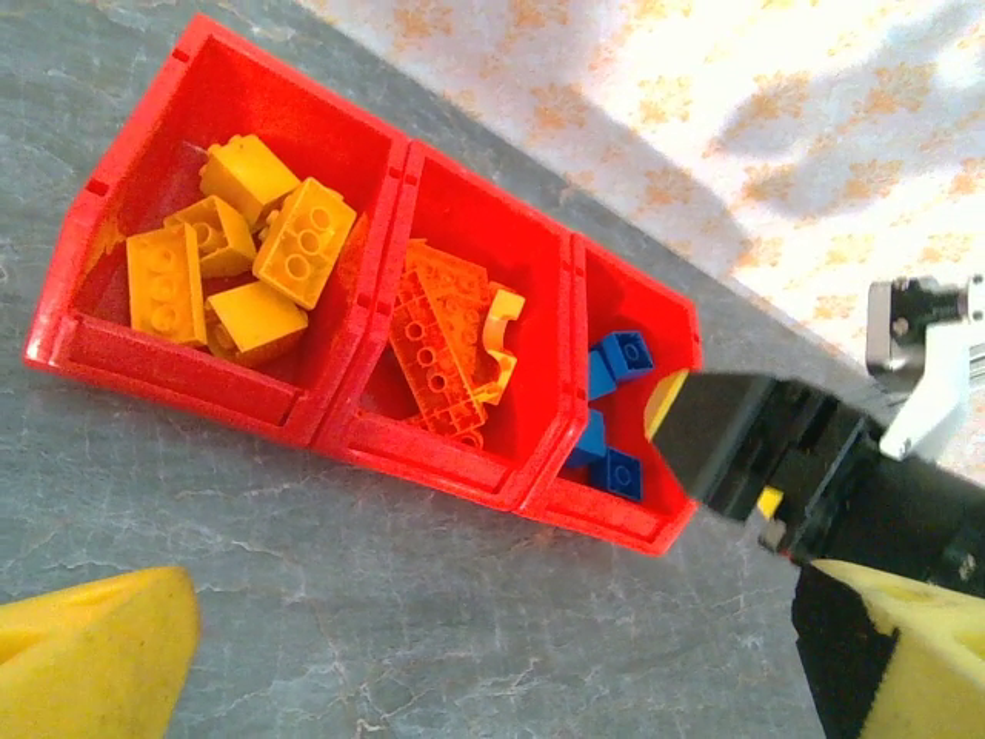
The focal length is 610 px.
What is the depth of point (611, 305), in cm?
44.3
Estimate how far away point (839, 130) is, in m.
0.54
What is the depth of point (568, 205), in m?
0.55
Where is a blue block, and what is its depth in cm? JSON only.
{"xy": [617, 473], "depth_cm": 41.0}
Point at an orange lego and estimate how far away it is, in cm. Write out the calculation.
Pixel: (305, 234)
Edge pixels: (270, 225), (336, 256)
Size in the image = sqrt((336 - 270)^2 + (256 - 225)^2) = 73 px
Physical size ≈ 3.6 cm
Depth = focal length * physical size / size in the image = 610 * 3.6 / 73 = 30.1 cm
